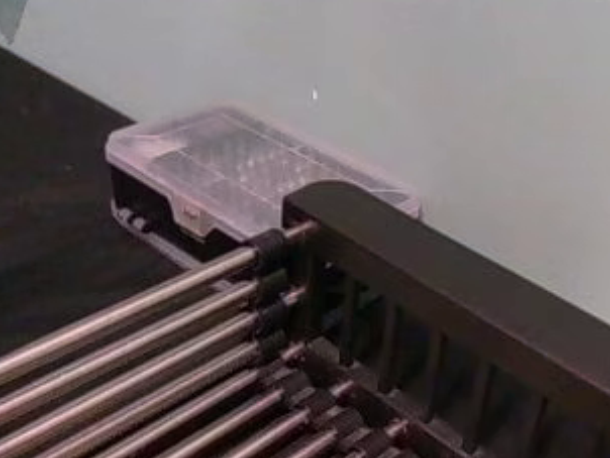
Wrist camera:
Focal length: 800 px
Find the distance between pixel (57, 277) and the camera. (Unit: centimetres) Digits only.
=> 43.2
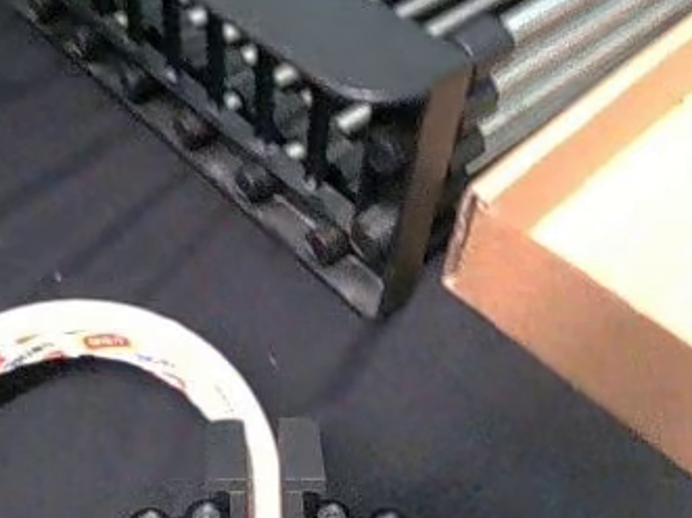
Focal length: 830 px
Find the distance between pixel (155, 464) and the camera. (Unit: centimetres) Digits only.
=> 20.4
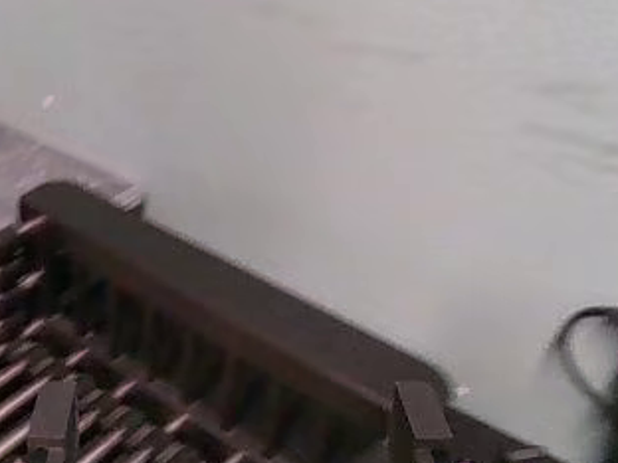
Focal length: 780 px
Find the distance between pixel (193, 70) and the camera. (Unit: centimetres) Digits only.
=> 41.2
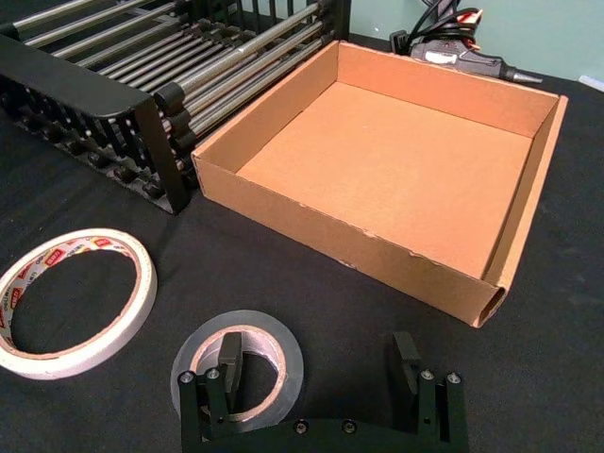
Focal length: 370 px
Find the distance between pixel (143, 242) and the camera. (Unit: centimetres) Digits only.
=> 24.8
